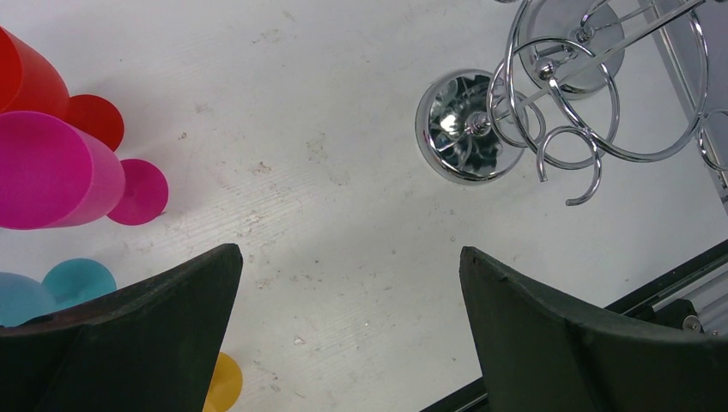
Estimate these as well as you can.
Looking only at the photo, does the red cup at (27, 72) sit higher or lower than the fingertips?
higher

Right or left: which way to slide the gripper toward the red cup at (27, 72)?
left

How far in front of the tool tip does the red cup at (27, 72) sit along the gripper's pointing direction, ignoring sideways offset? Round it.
6in

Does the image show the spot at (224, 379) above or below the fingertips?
below

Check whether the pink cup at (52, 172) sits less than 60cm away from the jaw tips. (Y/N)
Y

